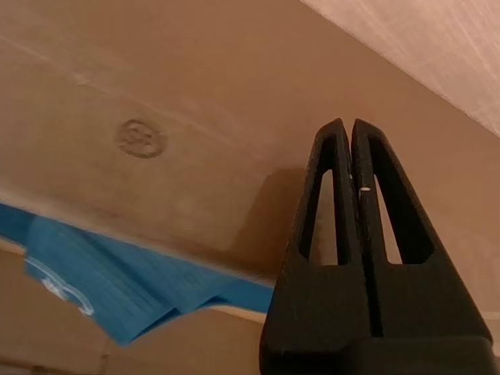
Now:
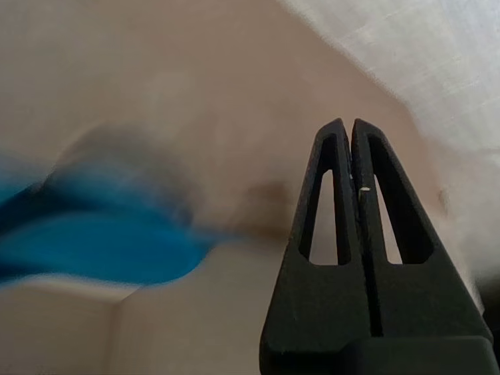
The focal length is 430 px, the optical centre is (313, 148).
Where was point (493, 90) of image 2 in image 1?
out of view
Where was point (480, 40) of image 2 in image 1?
out of view
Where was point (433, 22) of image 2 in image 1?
out of view
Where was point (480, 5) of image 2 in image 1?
out of view
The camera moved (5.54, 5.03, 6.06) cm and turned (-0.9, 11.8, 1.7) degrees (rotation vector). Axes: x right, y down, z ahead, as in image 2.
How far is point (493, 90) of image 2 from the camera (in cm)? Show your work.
In image 1: out of view, so can't triangulate
Depth: about 25.6 cm
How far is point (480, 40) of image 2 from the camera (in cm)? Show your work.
In image 1: out of view, so can't triangulate
Depth: about 22.7 cm
